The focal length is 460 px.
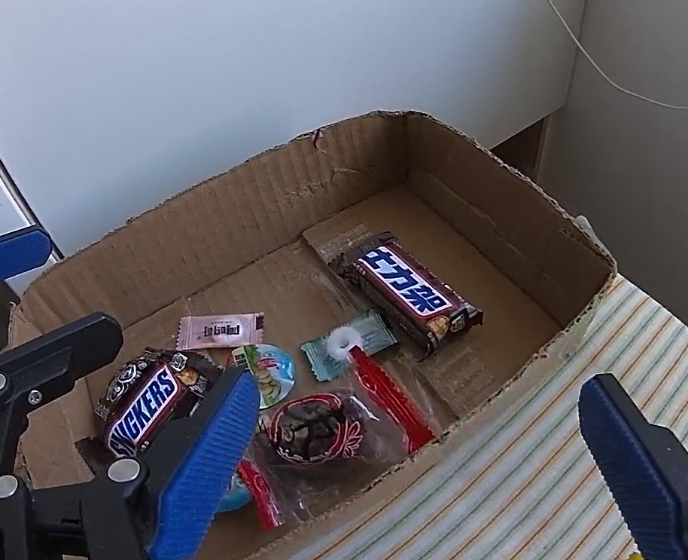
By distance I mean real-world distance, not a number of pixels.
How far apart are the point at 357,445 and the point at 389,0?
313mm

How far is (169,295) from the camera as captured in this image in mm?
261

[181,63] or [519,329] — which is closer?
[519,329]

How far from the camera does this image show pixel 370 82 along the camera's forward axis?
358mm

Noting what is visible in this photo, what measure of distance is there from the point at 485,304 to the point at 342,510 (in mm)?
143

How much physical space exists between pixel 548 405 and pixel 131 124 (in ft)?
0.94

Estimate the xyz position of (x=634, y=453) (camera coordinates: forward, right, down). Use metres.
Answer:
(0.072, 0.054, 0.035)

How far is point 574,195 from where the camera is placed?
64.3 cm

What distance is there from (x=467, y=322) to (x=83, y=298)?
0.678ft

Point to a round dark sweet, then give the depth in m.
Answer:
(312, 429), 0.178 m

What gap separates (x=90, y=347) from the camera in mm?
132

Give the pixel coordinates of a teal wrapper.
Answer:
(347,344)

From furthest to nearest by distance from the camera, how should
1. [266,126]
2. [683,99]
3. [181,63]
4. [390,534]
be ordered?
1. [683,99]
2. [266,126]
3. [181,63]
4. [390,534]

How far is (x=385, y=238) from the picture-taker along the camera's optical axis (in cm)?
25.3

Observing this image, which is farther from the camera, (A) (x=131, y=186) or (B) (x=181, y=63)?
(A) (x=131, y=186)

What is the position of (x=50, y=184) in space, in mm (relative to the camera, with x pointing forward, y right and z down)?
(245, -188, -55)

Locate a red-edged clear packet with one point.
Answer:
(387, 395)

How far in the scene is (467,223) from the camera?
0.27 m

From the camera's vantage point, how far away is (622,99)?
481 millimetres

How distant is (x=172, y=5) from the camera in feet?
0.74

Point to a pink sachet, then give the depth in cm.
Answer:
(221, 332), 24.3 cm

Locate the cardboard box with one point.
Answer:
(488, 380)
